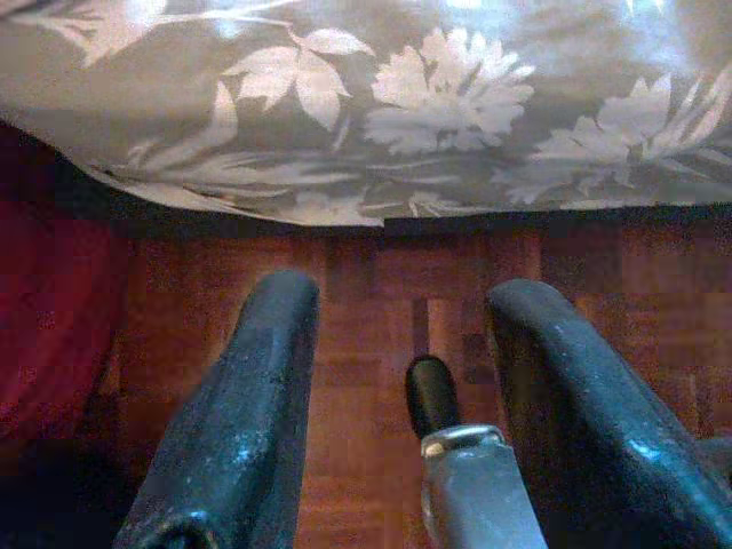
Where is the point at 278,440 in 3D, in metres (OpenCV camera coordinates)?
(-0.011, 0.021, 0.059)

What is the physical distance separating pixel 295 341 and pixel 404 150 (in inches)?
11.21

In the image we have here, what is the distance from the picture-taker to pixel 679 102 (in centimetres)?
30.5

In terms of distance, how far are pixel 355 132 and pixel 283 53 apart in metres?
0.067

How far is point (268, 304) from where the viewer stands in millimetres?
82

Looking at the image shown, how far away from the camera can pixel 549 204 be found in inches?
18.32

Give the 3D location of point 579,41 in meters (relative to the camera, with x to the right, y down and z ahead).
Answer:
(0.132, -0.144, 0.279)

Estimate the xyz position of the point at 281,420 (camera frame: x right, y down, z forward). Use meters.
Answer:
(-0.011, 0.019, 0.061)

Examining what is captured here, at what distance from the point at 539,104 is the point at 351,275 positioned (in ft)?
1.408

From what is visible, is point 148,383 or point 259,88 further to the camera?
point 148,383

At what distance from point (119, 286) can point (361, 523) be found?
0.489 metres

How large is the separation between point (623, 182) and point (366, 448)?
48.6 centimetres

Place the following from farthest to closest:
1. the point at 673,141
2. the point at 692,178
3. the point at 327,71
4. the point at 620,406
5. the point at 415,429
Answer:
the point at 415,429 > the point at 692,178 > the point at 673,141 > the point at 327,71 > the point at 620,406

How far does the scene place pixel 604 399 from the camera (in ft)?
0.201

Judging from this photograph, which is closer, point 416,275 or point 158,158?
point 158,158

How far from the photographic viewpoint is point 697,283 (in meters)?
0.716

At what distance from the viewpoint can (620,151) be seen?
342 mm

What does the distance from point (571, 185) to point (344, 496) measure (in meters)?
0.521

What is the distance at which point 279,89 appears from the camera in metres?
0.283

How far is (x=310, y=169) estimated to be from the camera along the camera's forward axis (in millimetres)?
367

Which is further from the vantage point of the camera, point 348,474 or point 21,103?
point 348,474

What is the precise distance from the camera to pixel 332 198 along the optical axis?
0.432 meters

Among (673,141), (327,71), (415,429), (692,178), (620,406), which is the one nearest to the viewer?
(620,406)
